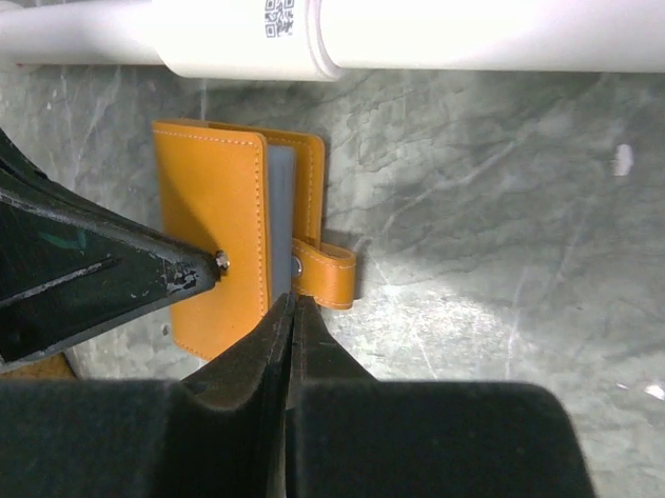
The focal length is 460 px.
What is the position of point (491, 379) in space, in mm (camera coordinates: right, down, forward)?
(55, 45, 161)

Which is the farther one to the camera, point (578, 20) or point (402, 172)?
point (402, 172)

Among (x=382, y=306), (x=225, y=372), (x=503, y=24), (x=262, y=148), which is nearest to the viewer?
(x=225, y=372)

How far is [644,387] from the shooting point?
13.7cm

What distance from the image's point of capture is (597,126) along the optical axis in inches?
4.89

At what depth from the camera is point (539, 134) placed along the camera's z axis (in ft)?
0.432

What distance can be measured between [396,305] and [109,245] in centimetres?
11.0

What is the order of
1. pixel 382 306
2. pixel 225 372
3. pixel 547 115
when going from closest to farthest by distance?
pixel 225 372 → pixel 547 115 → pixel 382 306

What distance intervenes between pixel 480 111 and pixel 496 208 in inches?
1.19

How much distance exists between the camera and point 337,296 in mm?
172

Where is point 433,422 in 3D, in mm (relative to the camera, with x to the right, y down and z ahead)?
(7, 12, 32)

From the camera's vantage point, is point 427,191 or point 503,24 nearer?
point 503,24

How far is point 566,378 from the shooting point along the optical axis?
14.7 cm

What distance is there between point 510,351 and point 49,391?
0.485 feet

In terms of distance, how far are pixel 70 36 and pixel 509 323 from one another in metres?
0.206

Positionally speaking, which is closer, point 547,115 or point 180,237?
point 547,115

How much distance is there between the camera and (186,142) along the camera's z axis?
0.172m

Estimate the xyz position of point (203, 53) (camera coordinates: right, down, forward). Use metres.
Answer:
(-0.042, -0.065, 0.148)

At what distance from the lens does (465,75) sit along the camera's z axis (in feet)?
0.451

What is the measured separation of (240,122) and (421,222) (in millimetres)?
85

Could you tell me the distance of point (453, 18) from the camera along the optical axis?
0.359 feet

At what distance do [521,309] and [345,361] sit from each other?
3.28 inches

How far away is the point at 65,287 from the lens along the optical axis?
0.551ft
